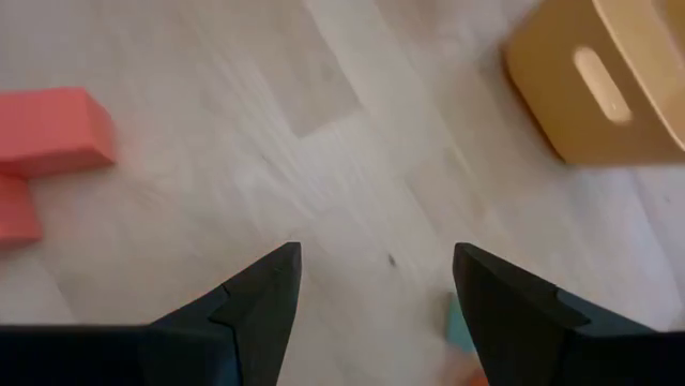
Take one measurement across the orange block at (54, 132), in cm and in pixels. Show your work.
Real size ~ 3.9 cm
Opposite edges: (52, 89), (57, 173)
Apparent size = sqrt((57 - 52)**2 + (173 - 89)**2) = 84 px
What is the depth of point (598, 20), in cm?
17.6
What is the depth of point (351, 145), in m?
0.21
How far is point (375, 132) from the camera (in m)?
0.22
